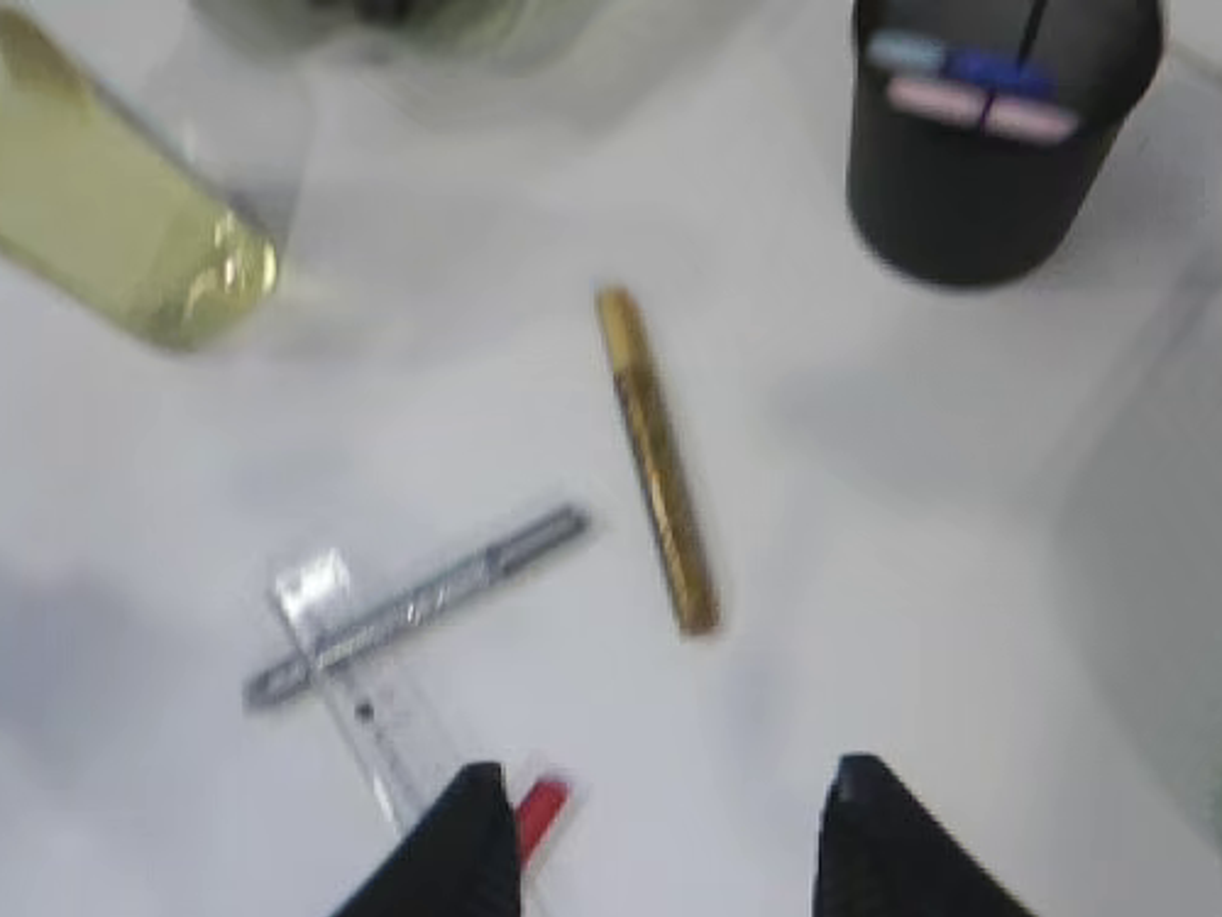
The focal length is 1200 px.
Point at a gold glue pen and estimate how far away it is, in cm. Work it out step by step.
Position in the image: (656, 460)
Endpoints: (613, 286), (703, 634)
Size in pixels = sqrt((703 - 613)**2 + (634 - 286)**2) = 359 px
Physical size ~ 12.6 cm
Distance from the camera = focal length * physical size / size in pixels = 1200 * 12.6 / 359 = 42.1 cm
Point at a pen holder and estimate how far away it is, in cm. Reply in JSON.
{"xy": [995, 172], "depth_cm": 32.6}
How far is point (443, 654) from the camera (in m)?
0.407
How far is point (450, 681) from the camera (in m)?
0.405
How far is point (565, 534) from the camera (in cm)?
40.3
